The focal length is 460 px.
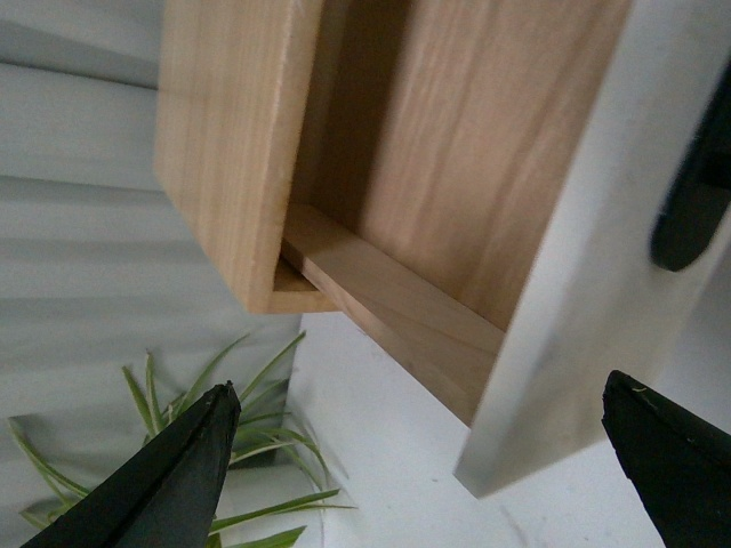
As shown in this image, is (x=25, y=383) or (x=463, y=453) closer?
(x=463, y=453)

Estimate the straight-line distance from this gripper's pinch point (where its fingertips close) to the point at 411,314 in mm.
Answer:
80

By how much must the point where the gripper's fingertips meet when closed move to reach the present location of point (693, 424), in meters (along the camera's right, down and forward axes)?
(0.049, 0.004, -0.022)

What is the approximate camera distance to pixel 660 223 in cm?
9.4

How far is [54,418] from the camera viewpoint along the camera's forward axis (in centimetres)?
50.3

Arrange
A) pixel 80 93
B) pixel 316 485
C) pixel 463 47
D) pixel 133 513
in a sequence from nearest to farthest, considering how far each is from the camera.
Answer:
pixel 133 513, pixel 463 47, pixel 80 93, pixel 316 485

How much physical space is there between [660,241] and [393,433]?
395mm

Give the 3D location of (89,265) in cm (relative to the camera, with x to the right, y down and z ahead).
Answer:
(-27.3, -1.5, 44.8)

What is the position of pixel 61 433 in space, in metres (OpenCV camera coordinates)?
(-0.346, 0.174, 0.512)

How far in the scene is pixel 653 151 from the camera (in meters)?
0.09

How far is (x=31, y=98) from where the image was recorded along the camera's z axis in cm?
36.6

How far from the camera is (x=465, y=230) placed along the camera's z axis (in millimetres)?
200

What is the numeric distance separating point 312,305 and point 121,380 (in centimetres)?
40.8

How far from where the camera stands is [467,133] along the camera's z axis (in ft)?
0.65

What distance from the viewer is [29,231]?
16.20 inches

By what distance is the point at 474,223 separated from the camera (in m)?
0.20

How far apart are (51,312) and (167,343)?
0.12 m

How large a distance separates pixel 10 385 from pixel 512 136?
0.52 meters

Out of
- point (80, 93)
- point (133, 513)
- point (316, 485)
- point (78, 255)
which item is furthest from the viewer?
point (316, 485)

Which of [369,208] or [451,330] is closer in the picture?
[451,330]

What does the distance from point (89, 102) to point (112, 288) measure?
18.1 cm

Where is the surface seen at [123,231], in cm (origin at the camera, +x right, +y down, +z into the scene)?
(-24.4, -5.0, 45.7)

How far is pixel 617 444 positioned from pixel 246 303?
0.474ft

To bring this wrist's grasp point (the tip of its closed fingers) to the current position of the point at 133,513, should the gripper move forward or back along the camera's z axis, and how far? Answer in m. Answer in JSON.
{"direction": "back", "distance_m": 0.037}

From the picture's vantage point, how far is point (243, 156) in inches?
7.49

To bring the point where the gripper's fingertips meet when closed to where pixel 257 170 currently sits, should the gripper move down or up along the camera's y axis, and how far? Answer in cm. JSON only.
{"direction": "up", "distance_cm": 6.4}

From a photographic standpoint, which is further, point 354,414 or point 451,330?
point 354,414
